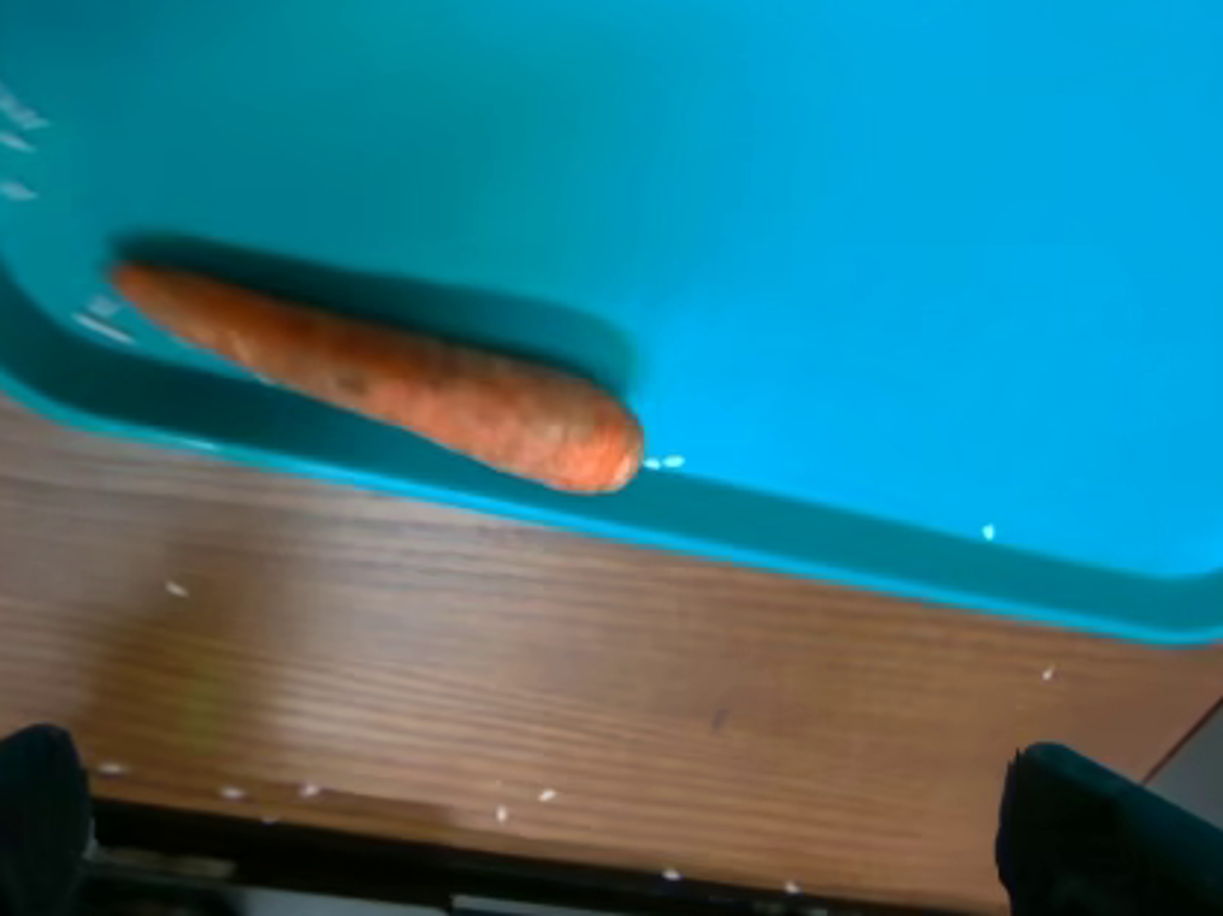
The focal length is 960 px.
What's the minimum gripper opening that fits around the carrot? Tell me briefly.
Somewhere near 21 mm.
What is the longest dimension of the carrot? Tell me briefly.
About 124 mm, I think.
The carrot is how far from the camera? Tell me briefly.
About 223 mm.
